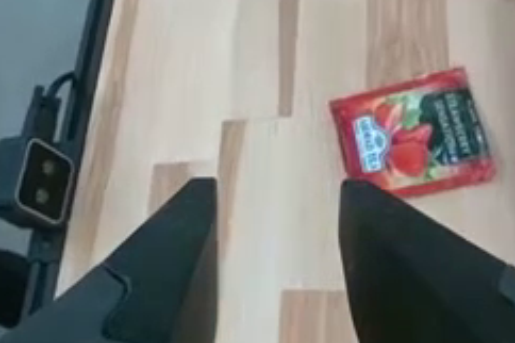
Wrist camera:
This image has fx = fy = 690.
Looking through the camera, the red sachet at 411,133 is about 36.9 centimetres away.
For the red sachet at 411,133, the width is 7.3 centimetres.
